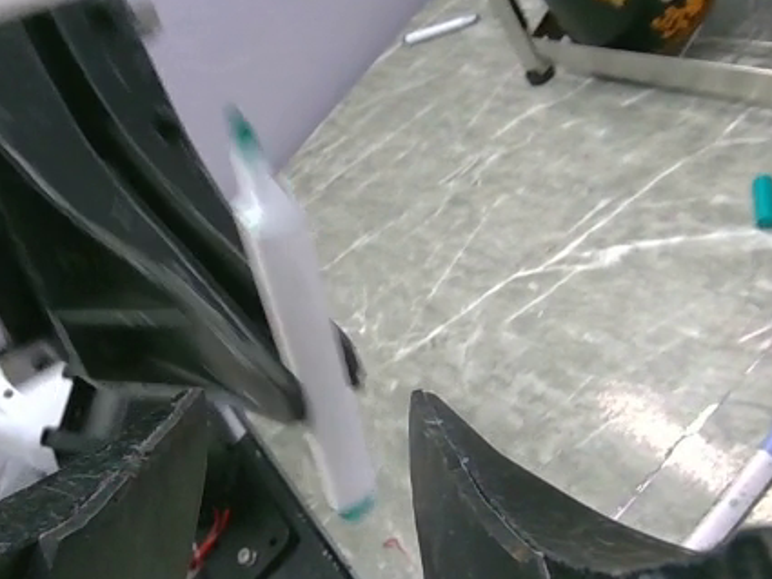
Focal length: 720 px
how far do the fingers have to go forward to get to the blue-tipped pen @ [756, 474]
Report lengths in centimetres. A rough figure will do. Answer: around 8 centimetres
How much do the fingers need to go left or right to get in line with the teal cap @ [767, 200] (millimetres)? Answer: right: 251 millimetres
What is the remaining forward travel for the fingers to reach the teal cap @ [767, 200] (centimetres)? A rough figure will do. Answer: around 23 centimetres
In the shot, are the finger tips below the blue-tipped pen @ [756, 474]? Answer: no
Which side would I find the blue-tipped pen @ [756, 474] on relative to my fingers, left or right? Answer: right
